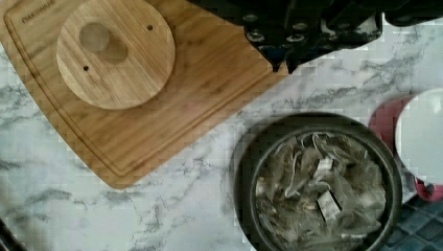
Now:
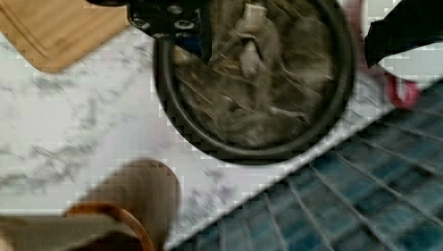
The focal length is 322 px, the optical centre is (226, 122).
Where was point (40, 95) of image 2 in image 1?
[110, 206]
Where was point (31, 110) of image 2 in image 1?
[102, 219]
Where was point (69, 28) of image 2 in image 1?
[139, 149]
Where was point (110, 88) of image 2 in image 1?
[172, 195]
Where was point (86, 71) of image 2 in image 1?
[151, 182]
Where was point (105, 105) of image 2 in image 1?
[168, 209]
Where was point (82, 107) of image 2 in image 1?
[148, 213]
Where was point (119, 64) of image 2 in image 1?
[180, 173]
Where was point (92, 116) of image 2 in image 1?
[157, 220]
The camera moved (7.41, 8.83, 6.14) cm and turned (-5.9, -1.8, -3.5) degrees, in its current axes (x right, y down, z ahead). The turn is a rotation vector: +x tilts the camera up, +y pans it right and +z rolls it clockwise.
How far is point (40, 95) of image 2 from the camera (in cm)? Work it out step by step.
In image 1: (110, 206)
Lens distortion: small
Corrected for the turn = (110, 206) rotated by (5.9, 1.8, 3.5) degrees = (120, 164)
Parallax in x = 120 - 40 = 80 px
Pixels from centre = 120 - 226 = -106 px
Depth = (focal length * move right - pixels from centre * move ahead) / parallax = (322 * 7.41 - (-106) * 6.14) / 80 = (2386.02 - (-650.84)) / 80 = 3036.86 / 80 = 38.0 cm
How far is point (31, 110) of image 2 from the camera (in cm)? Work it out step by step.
In image 1: (102, 219)
Lens distortion: small
Corrected for the turn = (102, 219) rotated by (5.9, 1.8, 3.5) degrees = (112, 176)
Parallax in x = 112 - 31 = 81 px
Pixels from centre = 112 - 226 = -114 px
Depth = (focal length * move right - pixels from centre * move ahead) / parallax = (322 * 7.41 - (-114) * 6.14) / 81 = (2386.02 - (-699.96)) / 81 = 3085.98 / 81 = 38.1 cm
